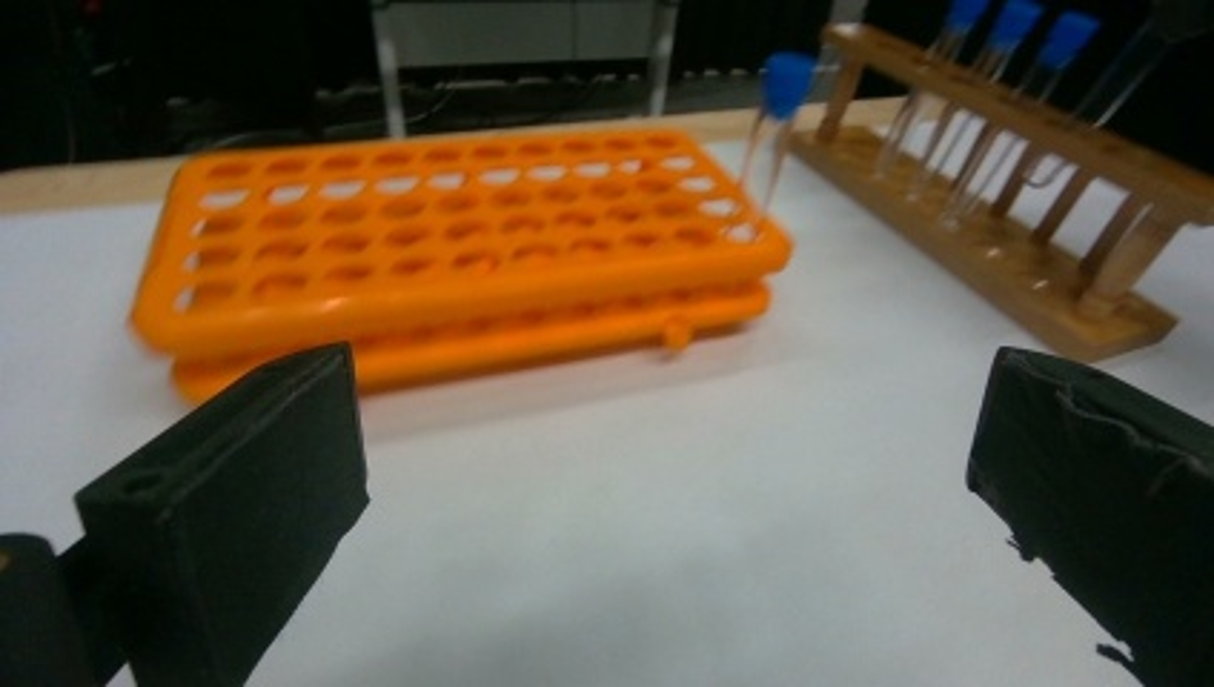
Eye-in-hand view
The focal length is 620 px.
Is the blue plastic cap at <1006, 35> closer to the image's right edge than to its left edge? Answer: Yes
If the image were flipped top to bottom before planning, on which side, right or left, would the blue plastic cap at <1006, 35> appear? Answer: Right
